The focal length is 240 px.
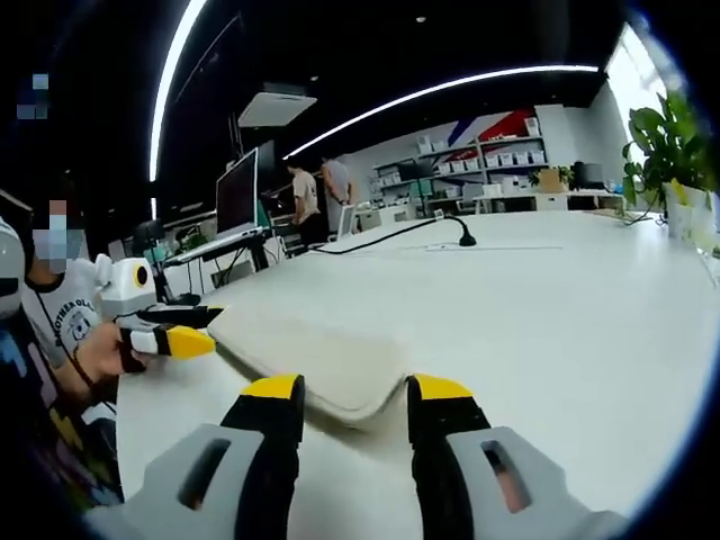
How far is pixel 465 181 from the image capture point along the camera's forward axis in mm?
4257

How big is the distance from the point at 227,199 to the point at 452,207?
4591mm

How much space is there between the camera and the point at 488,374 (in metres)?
0.129

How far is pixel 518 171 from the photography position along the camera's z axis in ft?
11.378

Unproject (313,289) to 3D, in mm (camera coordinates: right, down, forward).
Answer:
(-71, 34, 389)

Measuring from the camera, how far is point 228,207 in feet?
2.356

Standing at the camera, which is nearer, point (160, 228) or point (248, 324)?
point (248, 324)

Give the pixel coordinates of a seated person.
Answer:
(63, 325)

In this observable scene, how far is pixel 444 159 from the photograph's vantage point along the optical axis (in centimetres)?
439.2

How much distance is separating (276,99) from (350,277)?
3.024 metres

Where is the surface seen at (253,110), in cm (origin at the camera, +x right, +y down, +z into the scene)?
(-133.4, -206.5, 237.8)

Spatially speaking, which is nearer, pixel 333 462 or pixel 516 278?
pixel 333 462

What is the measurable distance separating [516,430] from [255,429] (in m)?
0.122

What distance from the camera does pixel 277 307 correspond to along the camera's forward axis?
340mm

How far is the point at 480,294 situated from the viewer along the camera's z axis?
0.241 m

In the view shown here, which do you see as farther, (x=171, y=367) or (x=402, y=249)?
(x=402, y=249)

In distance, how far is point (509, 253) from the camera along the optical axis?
348mm

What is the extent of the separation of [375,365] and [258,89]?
325.0 cm
